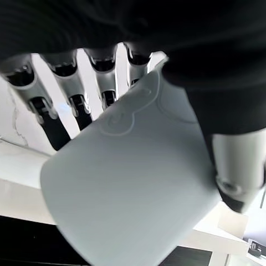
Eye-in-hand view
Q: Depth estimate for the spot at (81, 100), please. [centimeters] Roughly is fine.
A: Around 16 cm
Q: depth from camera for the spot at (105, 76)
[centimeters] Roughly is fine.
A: Around 16 cm
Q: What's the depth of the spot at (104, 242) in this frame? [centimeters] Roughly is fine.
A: Around 9 cm
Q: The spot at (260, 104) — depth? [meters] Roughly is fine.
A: Around 0.05 m
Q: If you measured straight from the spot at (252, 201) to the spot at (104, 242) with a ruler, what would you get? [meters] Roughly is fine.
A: Around 0.09 m
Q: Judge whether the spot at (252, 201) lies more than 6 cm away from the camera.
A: Yep
